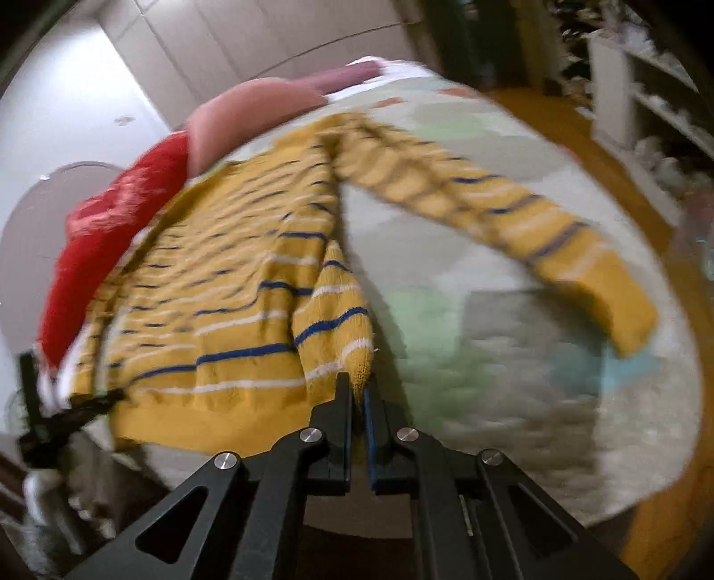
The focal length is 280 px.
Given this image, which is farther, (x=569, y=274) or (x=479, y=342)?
(x=479, y=342)

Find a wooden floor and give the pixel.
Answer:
(580, 147)

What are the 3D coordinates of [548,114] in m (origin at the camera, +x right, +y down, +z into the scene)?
(1.335, -1.316, 1.150)

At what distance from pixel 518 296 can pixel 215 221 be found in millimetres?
394

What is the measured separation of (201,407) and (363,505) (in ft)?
0.454

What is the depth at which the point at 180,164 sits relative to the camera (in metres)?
0.663

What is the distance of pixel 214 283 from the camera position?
0.256 meters

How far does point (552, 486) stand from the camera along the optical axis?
8.8cm

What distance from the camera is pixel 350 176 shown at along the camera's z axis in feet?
0.933

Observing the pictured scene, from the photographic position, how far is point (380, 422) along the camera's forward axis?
0.082 meters

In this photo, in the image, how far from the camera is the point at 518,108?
50.92 inches

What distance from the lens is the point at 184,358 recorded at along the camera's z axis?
0.679 ft

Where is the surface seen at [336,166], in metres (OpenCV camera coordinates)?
(-0.020, -0.173, 0.304)

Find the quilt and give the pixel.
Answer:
(512, 357)

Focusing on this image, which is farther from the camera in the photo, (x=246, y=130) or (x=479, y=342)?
(x=246, y=130)

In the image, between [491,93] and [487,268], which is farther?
[491,93]

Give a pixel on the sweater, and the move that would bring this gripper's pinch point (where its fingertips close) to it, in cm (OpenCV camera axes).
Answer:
(214, 277), offset (-14.8, -6.9, 13.5)

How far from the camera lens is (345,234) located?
0.239 m

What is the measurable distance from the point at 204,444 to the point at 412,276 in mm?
189

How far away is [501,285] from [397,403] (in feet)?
0.324
